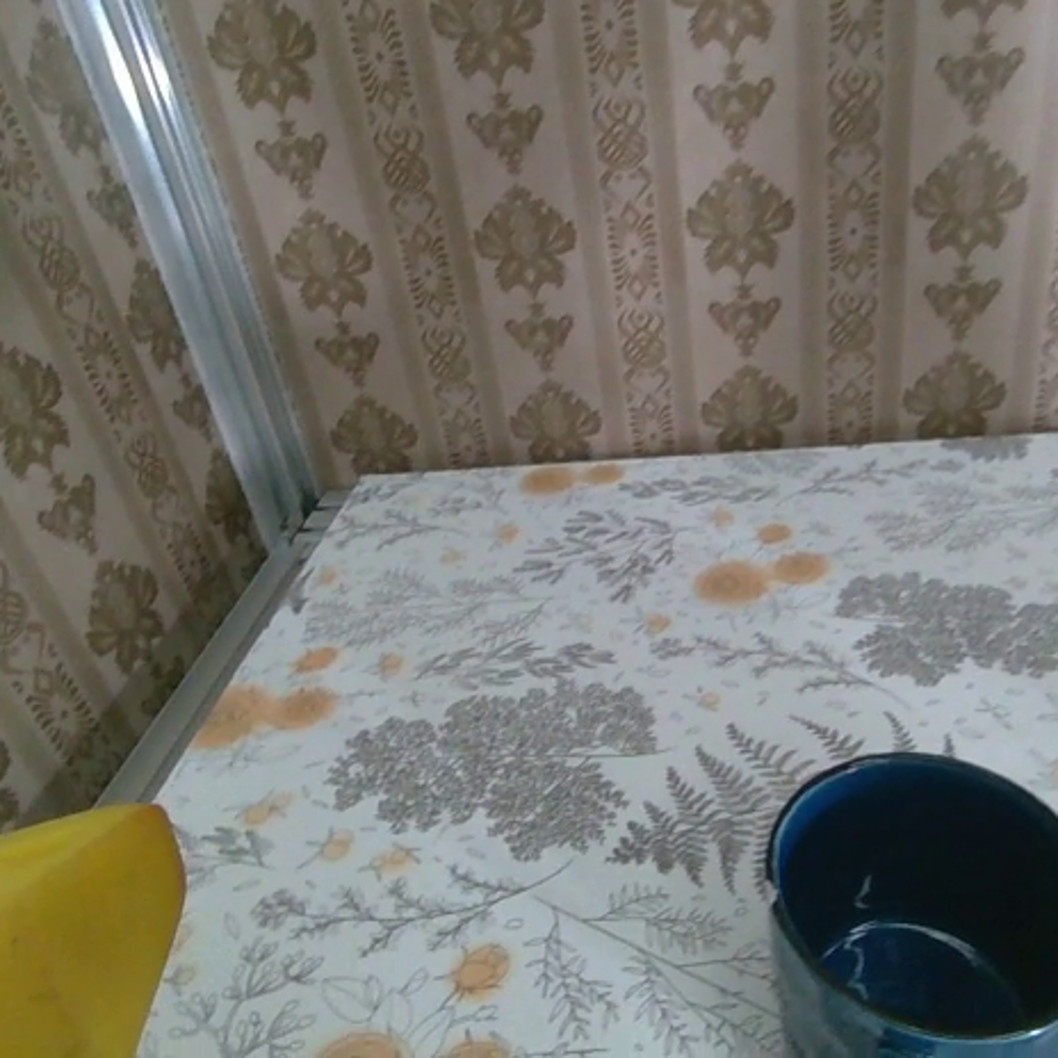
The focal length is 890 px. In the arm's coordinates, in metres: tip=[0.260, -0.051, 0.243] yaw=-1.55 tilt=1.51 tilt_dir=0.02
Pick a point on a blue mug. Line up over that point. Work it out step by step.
Blue mug: pixel (922, 924)
Going straight down, the gripper lands: below the picture
Error right in the picture ≈ 0.086 m
Error up in the picture ≈ 0.129 m
Picture right, in the arm's axes = (cos(yaw), sin(yaw)) = (cos(-1.55), sin(-1.55)) = (0.021, -1.000)
Picture up, in the arm's axes = (-sin(yaw), cos(yaw)) = (1.000, 0.021)
Move = error right × picture right + error up × picture up = 0.086 × (0.021, -1.000) + 0.129 × (1.000, 0.021) = (0.131, -0.083) m
Target = tip + move = (0.260, -0.051) + (0.131, -0.083) = (0.391, -0.134) m
Length of the move = √(0.131² + (-0.083)²) = 0.155 m
Lined up to begin with (within 0.02 m)? 0.155 ≥ 0.02, so no
